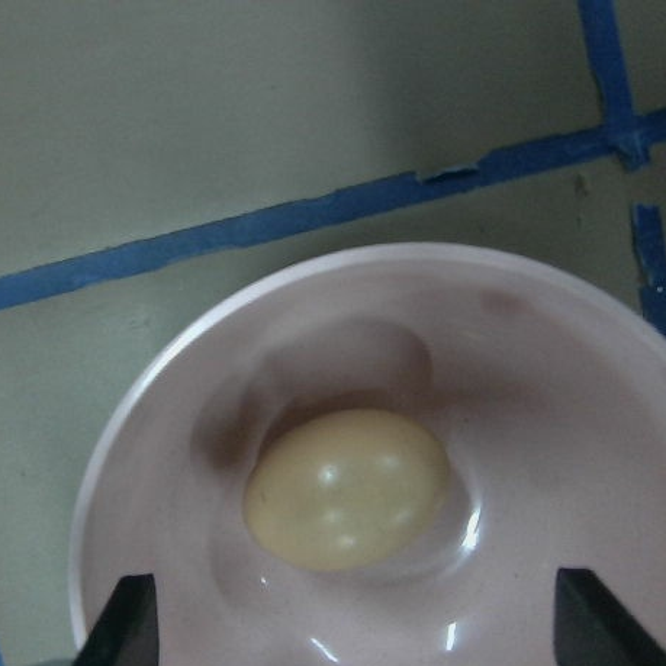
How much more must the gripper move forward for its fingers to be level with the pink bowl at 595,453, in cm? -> 2.2cm forward.
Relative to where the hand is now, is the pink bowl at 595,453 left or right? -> Pretty sure it's right.
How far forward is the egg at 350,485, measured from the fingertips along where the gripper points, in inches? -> 0.8in.
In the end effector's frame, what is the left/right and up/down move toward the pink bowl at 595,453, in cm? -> Move 6.6cm right and 2.8cm up.
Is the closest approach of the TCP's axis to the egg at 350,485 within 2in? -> yes
